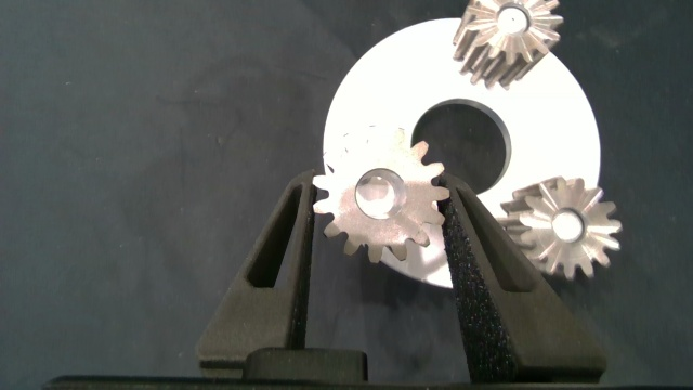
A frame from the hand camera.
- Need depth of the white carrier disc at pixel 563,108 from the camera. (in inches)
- 7.1 inches.
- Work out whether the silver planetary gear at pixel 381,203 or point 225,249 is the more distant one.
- Point 225,249.
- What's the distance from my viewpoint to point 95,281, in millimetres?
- 184 millimetres.
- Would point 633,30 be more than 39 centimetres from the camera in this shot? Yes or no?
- No.
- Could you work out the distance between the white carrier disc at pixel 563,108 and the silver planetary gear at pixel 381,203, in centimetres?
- 12.7 centimetres.
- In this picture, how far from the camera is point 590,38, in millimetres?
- 192 millimetres.
